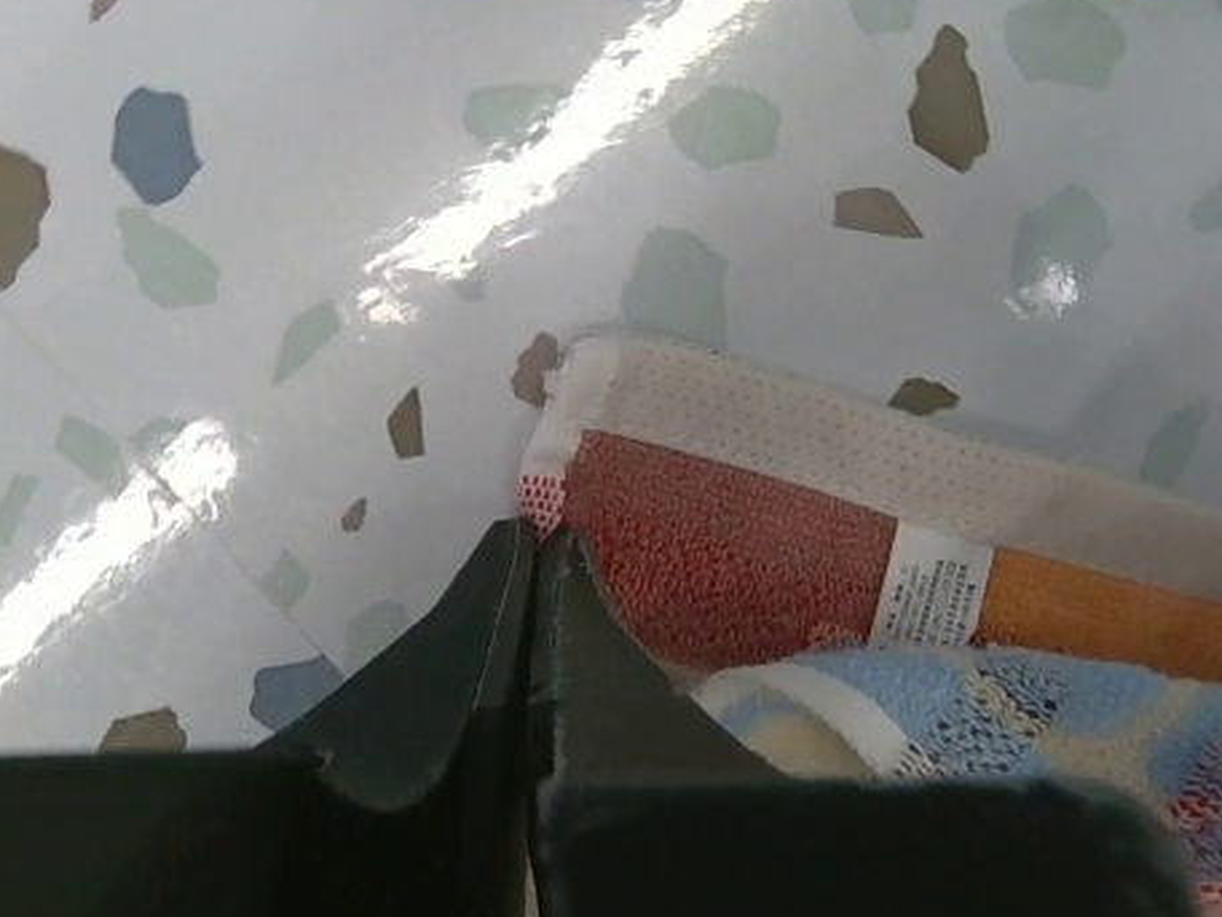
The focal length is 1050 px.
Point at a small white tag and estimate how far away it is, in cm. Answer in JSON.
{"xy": [939, 575], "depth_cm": 15.2}
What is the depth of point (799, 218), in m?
0.153
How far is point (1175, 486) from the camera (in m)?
0.160
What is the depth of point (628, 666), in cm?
9.3
